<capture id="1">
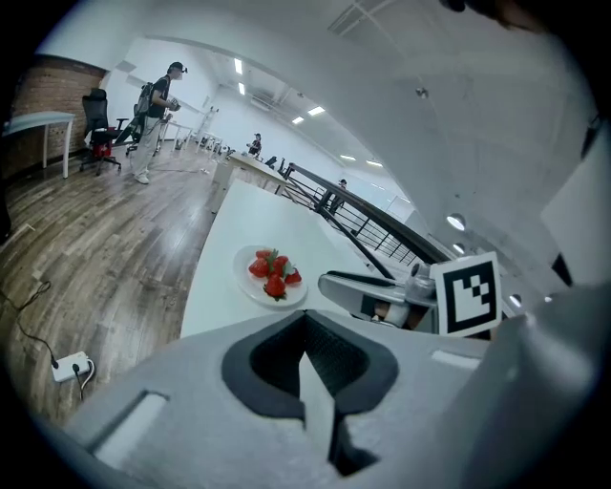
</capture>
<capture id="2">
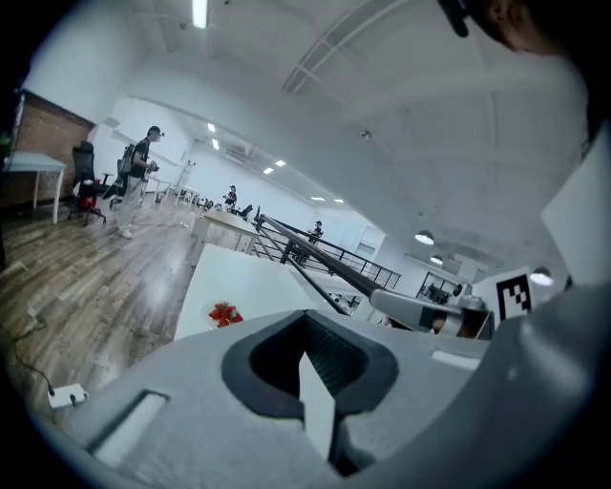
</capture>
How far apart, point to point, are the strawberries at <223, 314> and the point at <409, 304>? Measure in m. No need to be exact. 0.46 metres.
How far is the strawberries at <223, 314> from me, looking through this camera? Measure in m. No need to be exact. 0.37 metres.
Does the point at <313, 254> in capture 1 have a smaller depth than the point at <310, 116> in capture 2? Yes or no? Yes.
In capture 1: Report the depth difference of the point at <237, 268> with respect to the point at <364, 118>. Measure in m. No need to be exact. -1.86 metres.
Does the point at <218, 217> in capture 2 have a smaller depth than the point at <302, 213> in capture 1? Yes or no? No.
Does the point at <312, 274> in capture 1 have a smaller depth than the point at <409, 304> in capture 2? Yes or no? No.
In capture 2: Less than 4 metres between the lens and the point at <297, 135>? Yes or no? Yes.
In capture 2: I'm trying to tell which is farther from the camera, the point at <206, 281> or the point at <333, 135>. The point at <333, 135>.
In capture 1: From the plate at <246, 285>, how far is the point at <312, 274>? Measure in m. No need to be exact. 0.18 metres.
